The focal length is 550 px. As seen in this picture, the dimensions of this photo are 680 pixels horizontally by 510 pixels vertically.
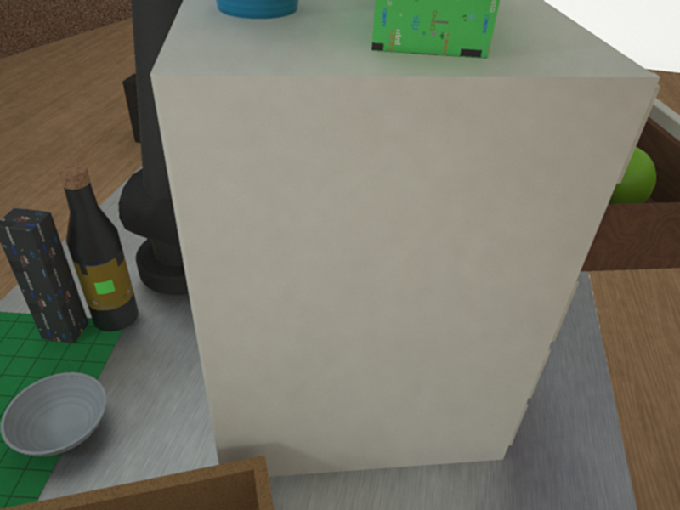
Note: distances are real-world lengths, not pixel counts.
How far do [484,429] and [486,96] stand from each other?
370 millimetres

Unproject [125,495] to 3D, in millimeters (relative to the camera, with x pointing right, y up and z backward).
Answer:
(-190, -213, -487)

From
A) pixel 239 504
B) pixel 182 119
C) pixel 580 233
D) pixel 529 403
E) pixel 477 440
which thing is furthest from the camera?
pixel 529 403

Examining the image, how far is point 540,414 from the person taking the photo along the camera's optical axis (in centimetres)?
66.5

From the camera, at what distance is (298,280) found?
1.373 ft

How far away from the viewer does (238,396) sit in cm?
49.8

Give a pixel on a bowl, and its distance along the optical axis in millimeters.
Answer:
(53, 414), 630 millimeters

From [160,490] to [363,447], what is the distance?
0.661 ft

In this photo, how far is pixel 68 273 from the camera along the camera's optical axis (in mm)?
684

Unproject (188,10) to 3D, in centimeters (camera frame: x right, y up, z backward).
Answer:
(-11.5, 18.5, -41.6)

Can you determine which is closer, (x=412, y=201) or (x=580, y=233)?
(x=412, y=201)

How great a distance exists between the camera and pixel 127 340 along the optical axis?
729 mm

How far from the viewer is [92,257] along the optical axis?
0.659 metres

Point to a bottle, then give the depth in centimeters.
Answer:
(97,254), 65.9 centimeters

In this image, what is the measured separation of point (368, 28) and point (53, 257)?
46.9cm

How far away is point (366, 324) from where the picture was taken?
1.498 ft

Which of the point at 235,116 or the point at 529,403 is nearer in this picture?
the point at 235,116

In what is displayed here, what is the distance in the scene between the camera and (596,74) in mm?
343

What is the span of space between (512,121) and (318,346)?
0.780 feet

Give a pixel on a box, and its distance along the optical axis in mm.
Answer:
[43,274], 644 mm
